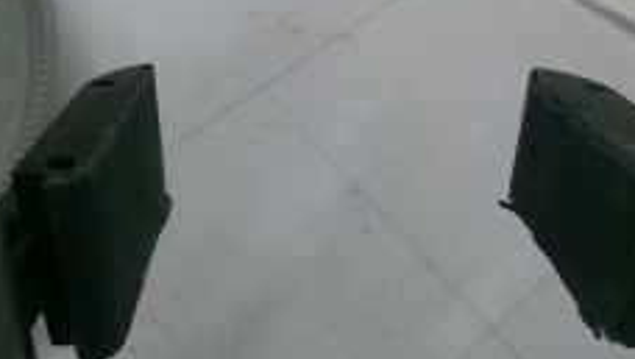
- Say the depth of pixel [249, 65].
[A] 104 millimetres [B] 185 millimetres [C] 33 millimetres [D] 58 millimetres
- [B]
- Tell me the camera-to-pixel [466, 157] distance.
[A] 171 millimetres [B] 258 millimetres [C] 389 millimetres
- [A]
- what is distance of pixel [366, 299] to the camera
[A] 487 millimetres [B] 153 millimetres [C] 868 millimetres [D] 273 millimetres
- [B]
